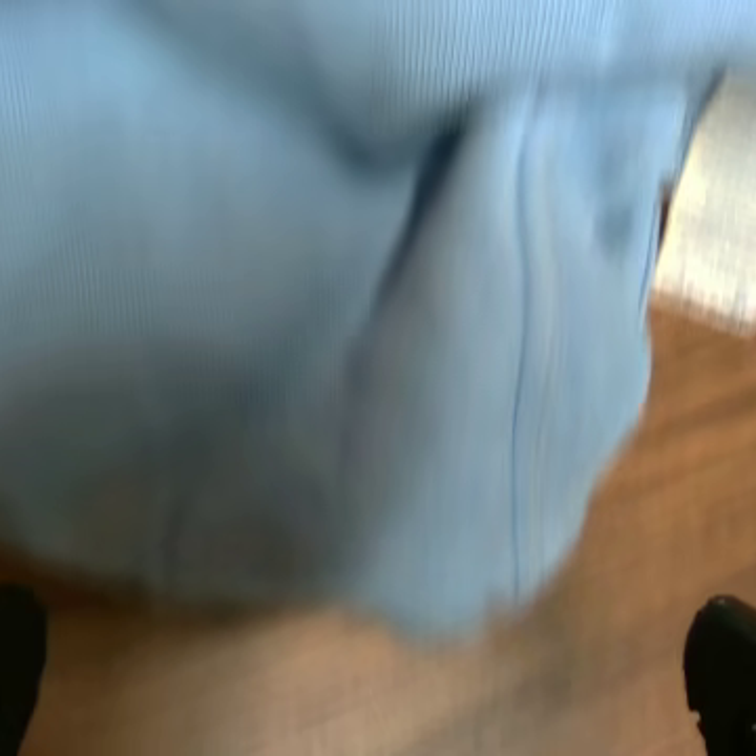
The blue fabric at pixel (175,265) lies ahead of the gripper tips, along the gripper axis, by 4 cm.
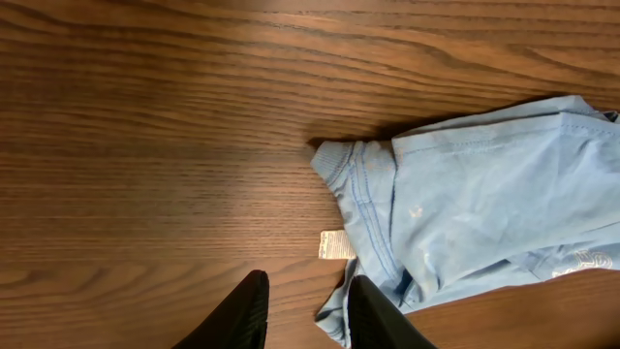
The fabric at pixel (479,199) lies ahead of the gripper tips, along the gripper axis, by 11 cm.
